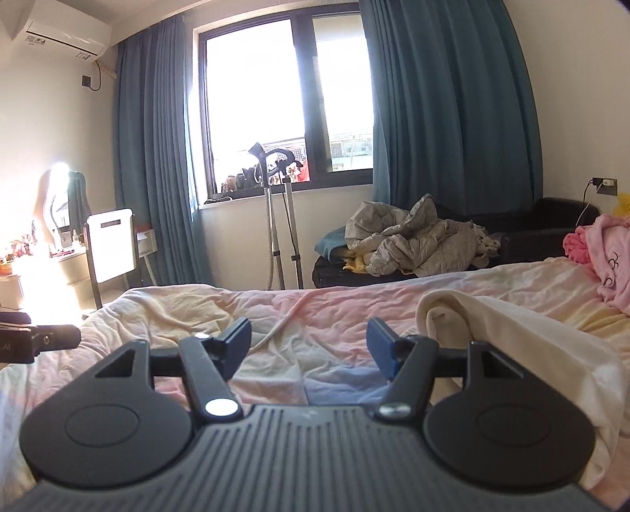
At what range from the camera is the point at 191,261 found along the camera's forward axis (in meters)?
1.860

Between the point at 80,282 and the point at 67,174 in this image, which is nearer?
the point at 80,282

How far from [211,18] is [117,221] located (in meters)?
1.625

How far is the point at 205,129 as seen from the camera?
6.263 feet

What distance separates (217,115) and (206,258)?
1047mm

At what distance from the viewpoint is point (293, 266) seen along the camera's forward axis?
1672 mm

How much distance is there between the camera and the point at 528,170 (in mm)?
1500

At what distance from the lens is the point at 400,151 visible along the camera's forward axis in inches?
61.65

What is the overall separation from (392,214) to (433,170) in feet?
1.436

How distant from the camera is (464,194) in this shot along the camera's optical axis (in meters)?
1.554

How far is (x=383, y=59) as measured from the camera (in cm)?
144.8

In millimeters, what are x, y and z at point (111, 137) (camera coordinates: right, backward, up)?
(-1486, -1725, 880)

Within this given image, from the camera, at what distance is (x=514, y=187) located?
1.541 m

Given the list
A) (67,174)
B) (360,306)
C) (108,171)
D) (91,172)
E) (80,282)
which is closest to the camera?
(360,306)

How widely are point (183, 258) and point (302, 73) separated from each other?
1.486 meters

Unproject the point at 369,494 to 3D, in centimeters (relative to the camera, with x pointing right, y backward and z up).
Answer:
(1.0, -3.4, -3.8)

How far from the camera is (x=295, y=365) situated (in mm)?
420

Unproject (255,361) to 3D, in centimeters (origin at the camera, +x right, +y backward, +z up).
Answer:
(-8.4, -44.0, -17.0)

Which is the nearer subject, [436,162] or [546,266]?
[546,266]

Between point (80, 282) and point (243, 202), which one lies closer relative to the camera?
point (80, 282)

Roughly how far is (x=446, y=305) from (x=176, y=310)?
0.533 metres

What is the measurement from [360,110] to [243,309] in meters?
1.645

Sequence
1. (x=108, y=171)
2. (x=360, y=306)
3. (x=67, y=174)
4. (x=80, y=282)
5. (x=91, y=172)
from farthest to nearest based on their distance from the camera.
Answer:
1. (x=108, y=171)
2. (x=91, y=172)
3. (x=67, y=174)
4. (x=80, y=282)
5. (x=360, y=306)
